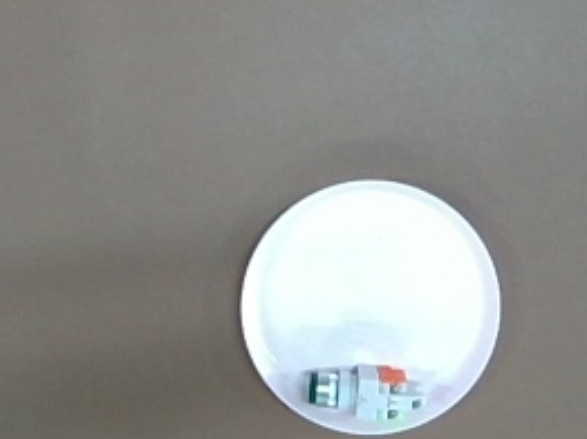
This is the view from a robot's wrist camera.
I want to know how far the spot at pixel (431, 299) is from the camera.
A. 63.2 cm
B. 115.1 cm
A.
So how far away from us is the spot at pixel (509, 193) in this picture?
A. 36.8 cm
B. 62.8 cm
B.
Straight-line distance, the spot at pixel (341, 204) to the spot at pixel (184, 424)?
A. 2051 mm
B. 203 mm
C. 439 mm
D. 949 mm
B.
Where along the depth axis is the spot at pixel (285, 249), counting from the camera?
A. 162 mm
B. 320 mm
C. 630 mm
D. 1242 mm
C.
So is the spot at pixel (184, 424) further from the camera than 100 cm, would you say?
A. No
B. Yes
A.
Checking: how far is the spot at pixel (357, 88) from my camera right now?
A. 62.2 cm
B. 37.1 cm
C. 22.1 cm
A.
